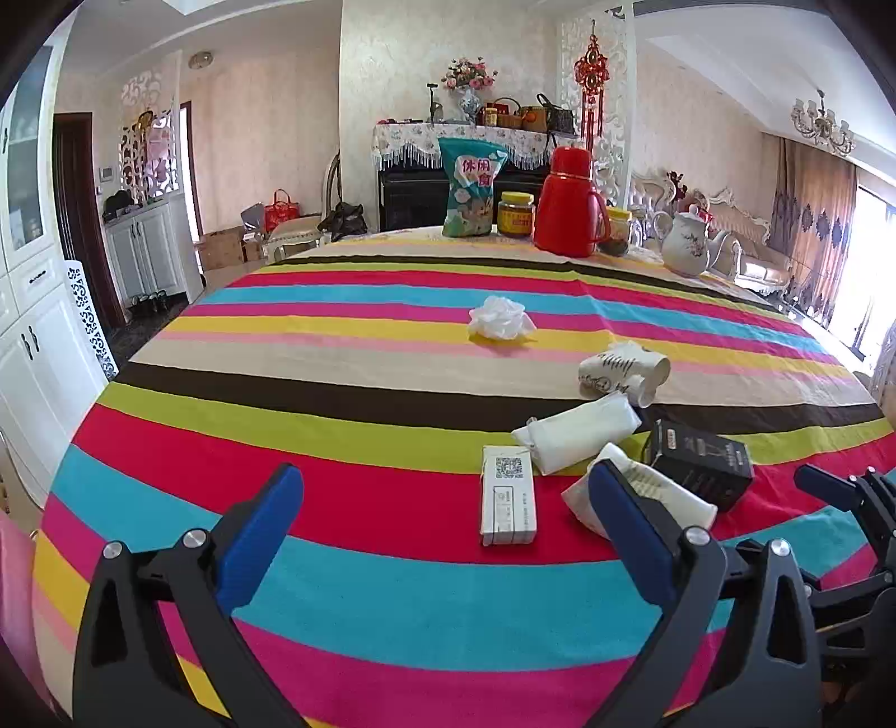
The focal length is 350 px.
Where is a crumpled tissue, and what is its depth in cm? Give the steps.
Position in the image: (500, 317)
Opposite edges: (470, 311), (536, 328)
Apparent size = √((536 − 470)² + (328 − 311)²) = 68 px
Physical size ≈ 7.5 cm
Distance = focal length × physical size ÷ apparent size = 350 × 7.5 ÷ 68 = 38.6 cm
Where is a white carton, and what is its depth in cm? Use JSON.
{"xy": [506, 495], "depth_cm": 19.1}
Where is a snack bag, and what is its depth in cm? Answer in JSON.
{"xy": [471, 187], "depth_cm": 66.9}
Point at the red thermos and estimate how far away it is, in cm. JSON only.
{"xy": [570, 200], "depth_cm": 60.2}
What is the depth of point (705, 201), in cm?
261.2
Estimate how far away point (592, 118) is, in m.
1.876
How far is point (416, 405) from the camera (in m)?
0.281
